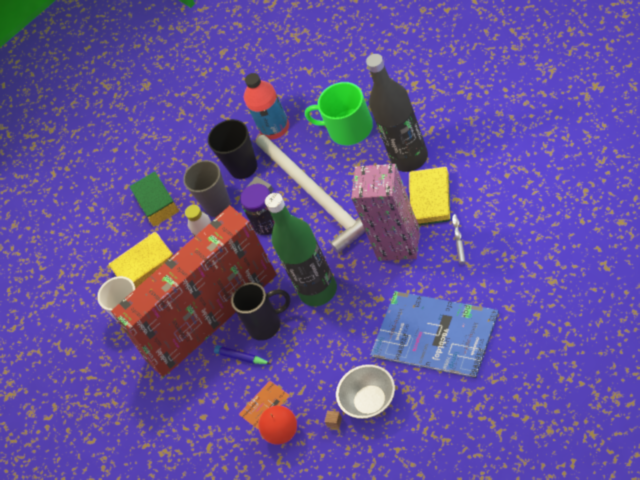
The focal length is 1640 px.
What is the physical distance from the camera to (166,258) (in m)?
3.217

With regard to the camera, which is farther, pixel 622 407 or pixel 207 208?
pixel 207 208

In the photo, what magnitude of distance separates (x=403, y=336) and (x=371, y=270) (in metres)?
0.172

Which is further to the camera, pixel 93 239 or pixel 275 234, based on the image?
pixel 93 239

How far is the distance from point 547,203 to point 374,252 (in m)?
0.339

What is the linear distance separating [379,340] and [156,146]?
2.373ft

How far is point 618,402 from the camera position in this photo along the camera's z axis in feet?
9.271

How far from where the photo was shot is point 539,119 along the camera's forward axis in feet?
10.520

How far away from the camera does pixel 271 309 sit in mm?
3049

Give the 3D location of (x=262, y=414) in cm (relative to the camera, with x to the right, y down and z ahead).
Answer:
(-10.3, 31.3, 293.3)

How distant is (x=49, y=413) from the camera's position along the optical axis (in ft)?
10.248

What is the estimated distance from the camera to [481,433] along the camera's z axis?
286.1cm

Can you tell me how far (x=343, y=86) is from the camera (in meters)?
3.280

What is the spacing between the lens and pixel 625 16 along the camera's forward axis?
129.66 inches

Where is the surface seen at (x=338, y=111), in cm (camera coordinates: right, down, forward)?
(3.8, -26.2, 333.6)

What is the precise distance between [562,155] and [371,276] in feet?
1.432

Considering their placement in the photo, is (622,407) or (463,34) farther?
(463,34)
